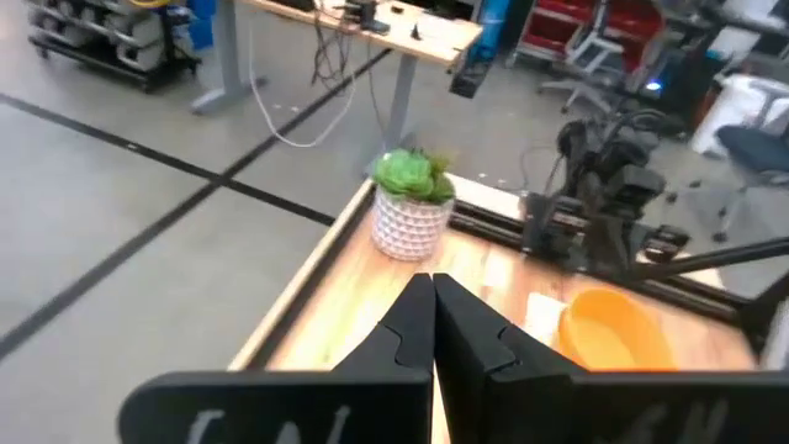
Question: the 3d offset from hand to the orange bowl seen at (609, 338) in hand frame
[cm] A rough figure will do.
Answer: 23 to the right, 22 down and 28 forward

